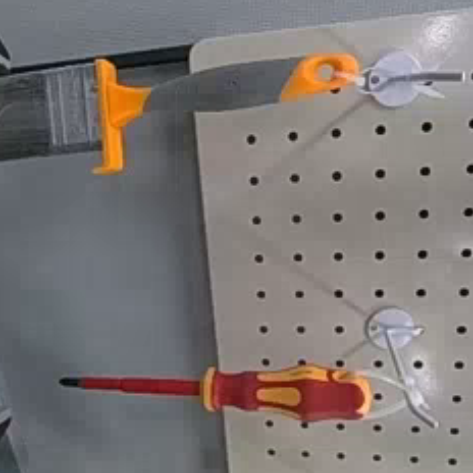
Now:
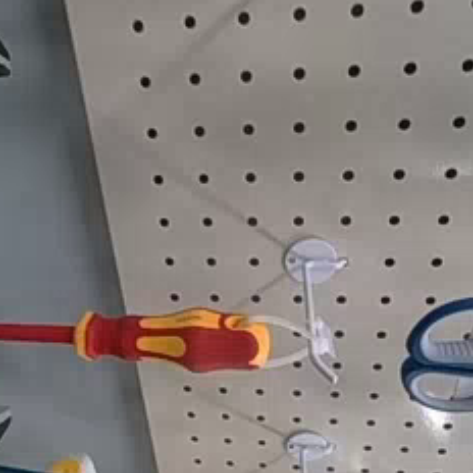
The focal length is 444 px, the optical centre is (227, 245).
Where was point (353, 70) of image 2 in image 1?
[425, 170]
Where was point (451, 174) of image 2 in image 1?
out of view
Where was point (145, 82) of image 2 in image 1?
[254, 181]
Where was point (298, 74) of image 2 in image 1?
[379, 174]
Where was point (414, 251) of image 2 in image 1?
out of view
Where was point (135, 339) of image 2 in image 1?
[255, 390]
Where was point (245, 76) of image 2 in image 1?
[336, 176]
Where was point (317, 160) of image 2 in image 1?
[395, 241]
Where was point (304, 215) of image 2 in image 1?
[384, 288]
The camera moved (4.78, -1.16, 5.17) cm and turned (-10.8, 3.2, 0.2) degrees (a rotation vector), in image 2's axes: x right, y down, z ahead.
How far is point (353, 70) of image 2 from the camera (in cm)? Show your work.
Match in image 1: (425, 170)
Lens distortion: small
Corrected for the turn = (425, 170) rotated by (10.8, -3.2, -0.2) degrees = (405, 82)
Parallax in x = 405 − 353 = 52 px
Pixels from centre = 405 − 227 = 178 px
Depth = (focal length × move right − pixels from centre × move ahead) ÷ parallax = (444 × 4.78 − 178 × 5.17) ÷ 52 = (2122.32 − 920.26) ÷ 52 = 1202.06 ÷ 52 = 23.1 cm
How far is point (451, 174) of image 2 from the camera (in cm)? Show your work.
Match in image 1: out of view, so can't triangulate
Depth by eye ≈ 25.2 cm
